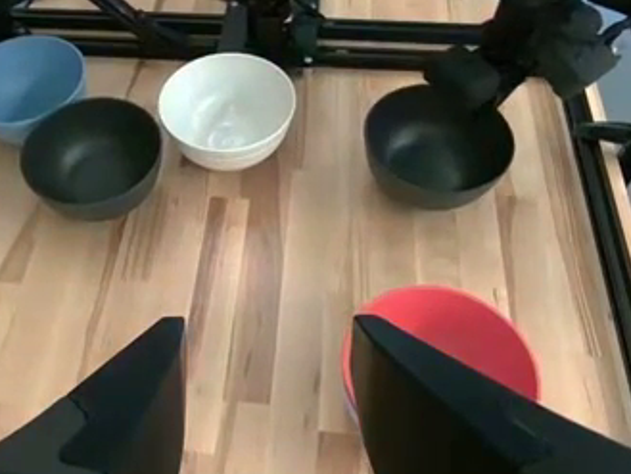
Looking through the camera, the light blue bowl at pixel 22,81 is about 73 centimeters away.
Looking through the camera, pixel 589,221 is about 72 centimeters away.
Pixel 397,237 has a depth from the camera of 69 centimeters.
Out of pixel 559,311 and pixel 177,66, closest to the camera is pixel 559,311.
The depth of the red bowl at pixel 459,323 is 58 centimeters.
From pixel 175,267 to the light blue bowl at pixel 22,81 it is 33 centimeters.
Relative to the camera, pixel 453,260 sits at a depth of 68 centimeters.
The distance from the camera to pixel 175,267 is 64 centimeters.
